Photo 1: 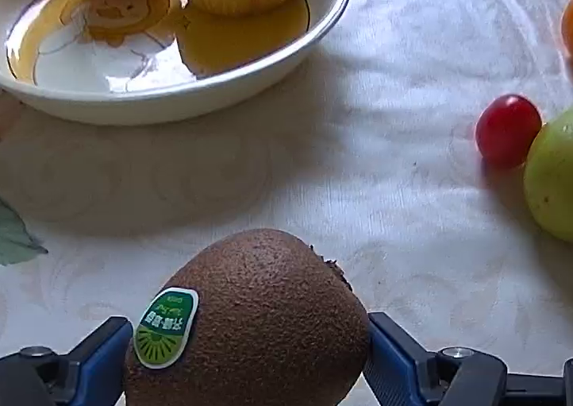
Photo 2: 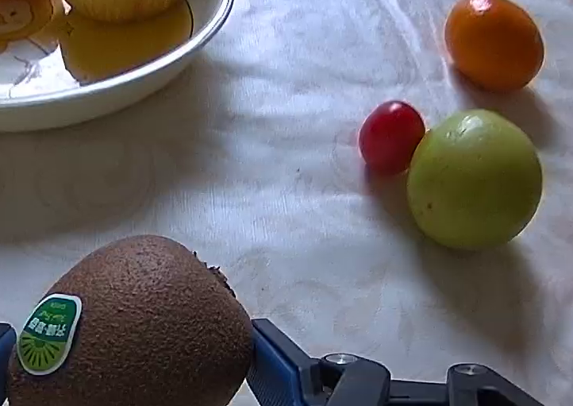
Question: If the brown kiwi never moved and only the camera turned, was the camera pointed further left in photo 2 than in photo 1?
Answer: no

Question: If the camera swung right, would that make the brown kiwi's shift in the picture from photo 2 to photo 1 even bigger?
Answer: no

